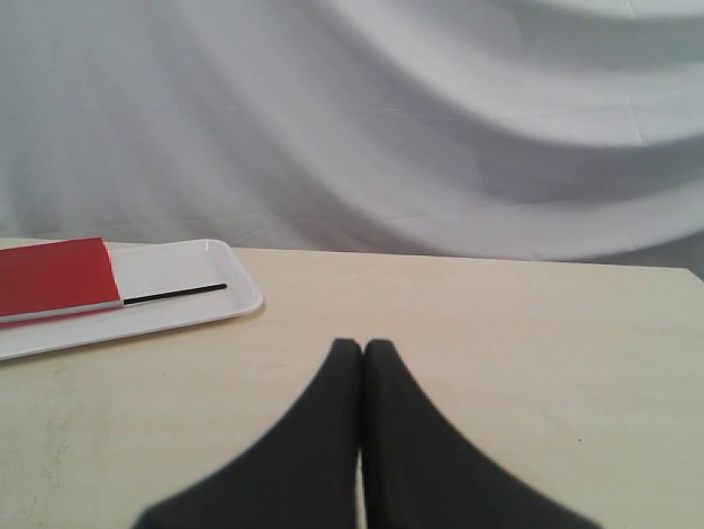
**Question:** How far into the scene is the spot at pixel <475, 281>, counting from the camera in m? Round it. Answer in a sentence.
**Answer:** I'd estimate 0.7 metres.

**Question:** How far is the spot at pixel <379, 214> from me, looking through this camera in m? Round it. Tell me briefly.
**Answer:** Somewhere near 1.3 metres.

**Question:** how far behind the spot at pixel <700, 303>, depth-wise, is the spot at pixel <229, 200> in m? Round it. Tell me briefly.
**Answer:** Estimated 0.7 metres.

